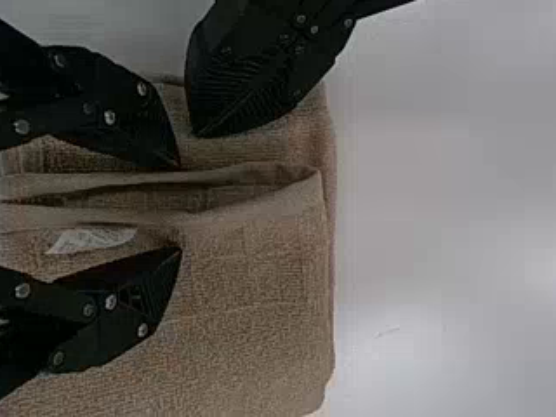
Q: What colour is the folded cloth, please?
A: The folded cloth is a brownish tan.
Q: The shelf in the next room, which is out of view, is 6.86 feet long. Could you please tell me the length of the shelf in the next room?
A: The shelf in the next room is 6.86 feet long.
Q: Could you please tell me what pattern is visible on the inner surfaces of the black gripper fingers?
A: Fine parallel ridges
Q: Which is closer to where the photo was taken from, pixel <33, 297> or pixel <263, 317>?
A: Pixel <33, 297>.
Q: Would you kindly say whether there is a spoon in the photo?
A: No, there isn't.
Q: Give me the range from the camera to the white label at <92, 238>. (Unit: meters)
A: 0.196 meters.
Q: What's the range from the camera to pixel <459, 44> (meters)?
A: 0.281 meters.
